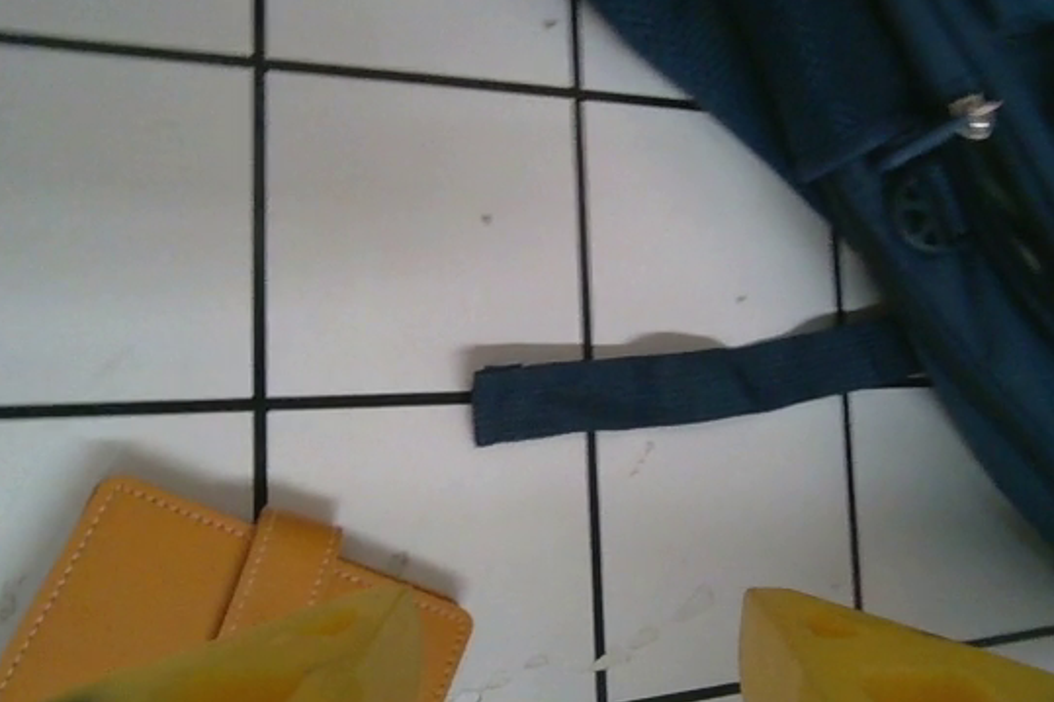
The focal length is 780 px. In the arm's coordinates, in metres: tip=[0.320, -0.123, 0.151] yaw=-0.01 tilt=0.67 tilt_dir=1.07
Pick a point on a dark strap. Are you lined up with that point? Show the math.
Dark strap: at (687, 388)
Spot straight below the gripper: (401, 513)
Gap right in the picture ~ 0.092 m
Gap up in the picture ~ 0.039 m
Picture right, in the arm's axes = (cos(yaw), sin(yaw)) = (cos(-0.01), sin(-0.01)) = (1.000, -0.010)
Picture up, in the arm's axes = (-sin(yaw), cos(yaw)) = (0.010, 1.000)
Move = gap right * picture right + gap up * picture up = 0.092 * (1.000, -0.010) + 0.039 * (0.010, 1.000) = (0.092, 0.038) m
Goal = tip + move = (0.320, -0.123) + (0.092, 0.038) = (0.412, -0.085) m
Distance to move = sqrt(0.092**2 + 0.038**2) = 0.100 m
Lined up (within 0.02 m)? 0.100 >= 0.02, so no
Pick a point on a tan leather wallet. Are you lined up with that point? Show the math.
Tan leather wallet: at (139, 583)
Spot straight below the gripper: (401, 513)
Gap right in the picture ~ -0.067 m
Gap up in the picture ~ -0.014 m
Picture right, in the arm's axes = (cos(yaw), sin(yaw)) = (cos(-0.01), sin(-0.01)) = (1.000, -0.010)
Picture up, in the arm's axes = (-sin(yaw), cos(yaw)) = (0.010, 1.000)
Move = gap right * picture right + gap up * picture up = -0.067 * (1.000, -0.010) + (-0.014) * (0.010, 1.000) = (-0.067, -0.013) m
Goal = tip + move = (0.320, -0.123) + (-0.067, -0.013) = (0.253, -0.136) m
Distance to move = sqrt((-0.067)**2 + (-0.013)**2) = 0.068 m
Lined up (within 0.02 m)? 0.068 >= 0.02, so no
